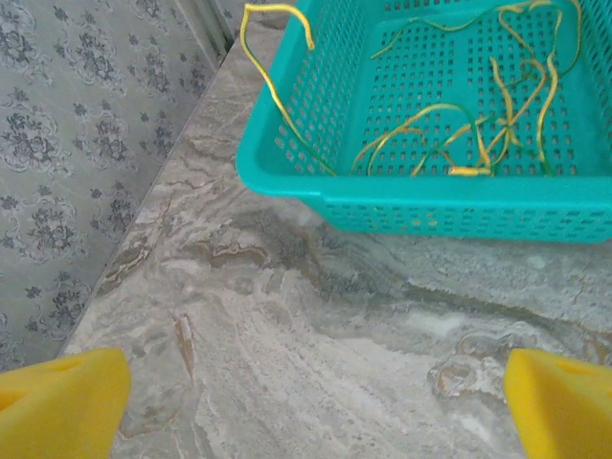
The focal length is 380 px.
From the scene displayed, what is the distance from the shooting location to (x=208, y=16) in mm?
519

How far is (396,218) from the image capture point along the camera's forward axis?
0.823 ft

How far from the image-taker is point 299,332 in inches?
10.71

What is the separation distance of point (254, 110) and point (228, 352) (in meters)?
0.174

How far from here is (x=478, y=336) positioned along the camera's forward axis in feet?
0.778

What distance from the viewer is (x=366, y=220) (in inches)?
10.51

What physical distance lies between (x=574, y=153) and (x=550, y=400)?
0.271 metres

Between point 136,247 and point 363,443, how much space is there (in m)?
0.265

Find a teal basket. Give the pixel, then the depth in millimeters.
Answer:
(430, 195), 179 millimeters

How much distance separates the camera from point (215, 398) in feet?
0.867

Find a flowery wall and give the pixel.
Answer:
[66,143]

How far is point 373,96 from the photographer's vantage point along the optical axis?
1.230 ft

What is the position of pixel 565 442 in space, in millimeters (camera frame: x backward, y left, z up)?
(-72, -51, -42)

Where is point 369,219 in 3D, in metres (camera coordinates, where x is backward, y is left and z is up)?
(-0.264, -0.044, 0.007)

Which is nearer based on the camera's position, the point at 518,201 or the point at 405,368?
the point at 518,201

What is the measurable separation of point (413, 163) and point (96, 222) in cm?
33.7

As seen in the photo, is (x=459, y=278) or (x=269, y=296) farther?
(x=269, y=296)

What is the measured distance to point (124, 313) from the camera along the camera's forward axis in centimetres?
32.5

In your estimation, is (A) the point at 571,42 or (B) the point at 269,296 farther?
(A) the point at 571,42
